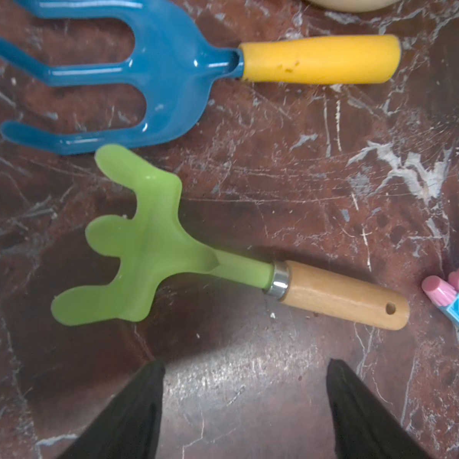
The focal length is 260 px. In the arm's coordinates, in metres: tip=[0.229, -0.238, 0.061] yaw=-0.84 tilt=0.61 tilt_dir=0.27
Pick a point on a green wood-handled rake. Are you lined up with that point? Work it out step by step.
Green wood-handled rake: pixel (157, 254)
Spot straight below the gripper: (216, 330)
Gap right in the image: about -0.033 m
Gap up in the image: about 0.040 m
Image right, in the arm's axes = (cos(yaw), sin(yaw)) = (cos(-0.84), sin(-0.84)) = (0.667, -0.745)
Image up, in the arm's axes = (-sin(yaw), cos(yaw)) = (0.745, 0.667)
Move = gap right * image right + gap up * image up = -0.033 * (0.667, -0.745) + 0.040 * (0.745, 0.667) = (0.008, 0.051) m
New position = tip + move = (0.229, -0.238) + (0.008, 0.051) = (0.237, -0.187) m
Length of the move = sqrt(0.008^2 + 0.051^2) = 0.052 m
Lined up (within 0.02 m)? 0.052 >= 0.02, so no
